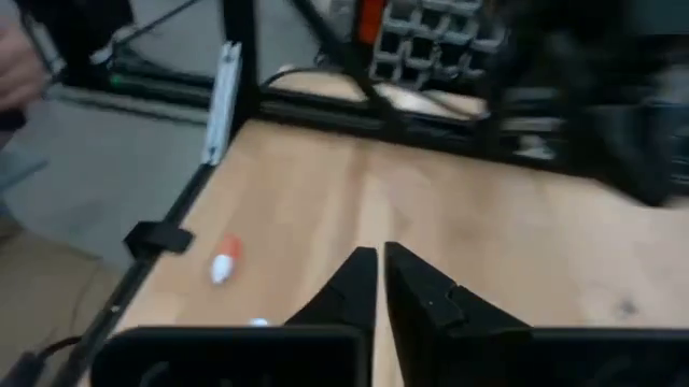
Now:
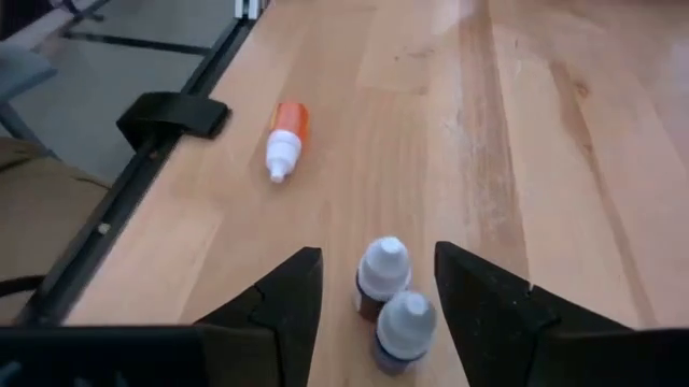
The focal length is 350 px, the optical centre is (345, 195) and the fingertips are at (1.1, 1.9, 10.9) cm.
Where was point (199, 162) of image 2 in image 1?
[172, 269]
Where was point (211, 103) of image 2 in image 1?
[182, 232]
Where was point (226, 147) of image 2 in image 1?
[189, 259]
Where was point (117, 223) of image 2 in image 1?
[123, 305]
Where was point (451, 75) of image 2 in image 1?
[333, 214]
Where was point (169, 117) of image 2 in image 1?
[156, 239]
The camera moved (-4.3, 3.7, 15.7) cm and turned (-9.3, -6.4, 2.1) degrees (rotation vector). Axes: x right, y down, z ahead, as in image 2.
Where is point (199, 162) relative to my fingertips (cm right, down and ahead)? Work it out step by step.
Match in image 1: (172, 269)
Lens distortion: small
With the camera's turn undone = (172, 269) rotated by (9.3, 6.4, -2.1) degrees = (223, 214)
Disparity in y = 214 - 162 = 52 px
Pixels from centre = 214 - 195 = 19 px
Depth = (focal length * move down - pixels from centre * move ahead) / disparity = (350 * 3.7 - 19 * 15.7) / 52 = (1295 - 298.3) / 52 = 996.7 / 52 = 19.2 cm
Right of the camera = (x - centre x) * depth / focal length = (199 - 345) * 19.2 / 350 = -8.0 cm
Down from the camera = (y - centre y) * depth / focal length = (162 - 195) * 19.2 / 350 = -1.8 cm
From the fingertips = (right, down, depth) - fingertips = (-8.0, -1.8, 19.2) - (1.1, 1.9, 10.9) = (-9.1, -3.7, 8.3) cm
Between the fingers? no
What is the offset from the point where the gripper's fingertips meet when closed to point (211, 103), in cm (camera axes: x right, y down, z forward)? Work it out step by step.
Match in image 1: (182, 232)
Lens distortion: small
With the camera's turn undone = (182, 232) rotated by (9.3, 6.4, -2.1) degrees = (228, 180)
Disparity in y = 180 - 103 = 77 px
Pixels from centre = 180 - 195 = -15 px
Depth = (focal length * move down - pixels from centre * move ahead) / disparity = (350 * 3.7 - (-15) * 15.7) / 77 = (1295 - (-235.5)) / 77 = 1530.5 / 77 = 19.9 cm
Right of the camera = (x - centre x) * depth / focal length = (211 - 345) * 19.9 / 350 = -7.6 cm
Down from the camera = (y - centre y) * depth / focal length = (103 - 195) * 19.9 / 350 = -5.2 cm
From the fingertips = (right, down, depth) - fingertips = (-7.6, -5.2, 19.9) - (1.1, 1.9, 10.9) = (-8.7, -7.1, 9.0) cm
Between the fingers? no
